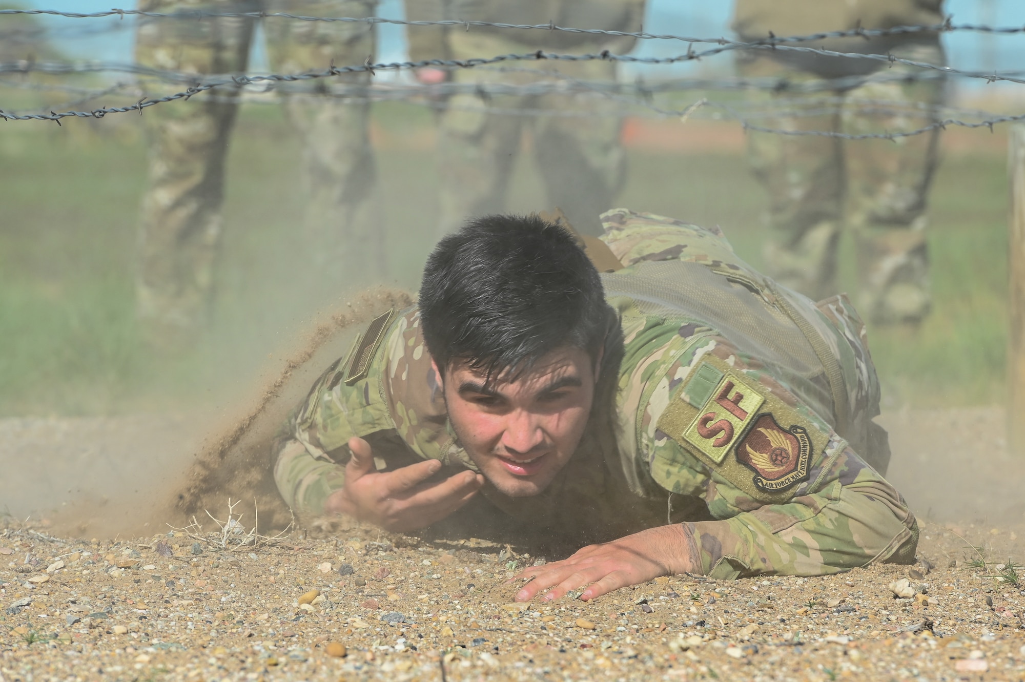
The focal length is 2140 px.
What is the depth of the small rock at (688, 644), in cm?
477.7
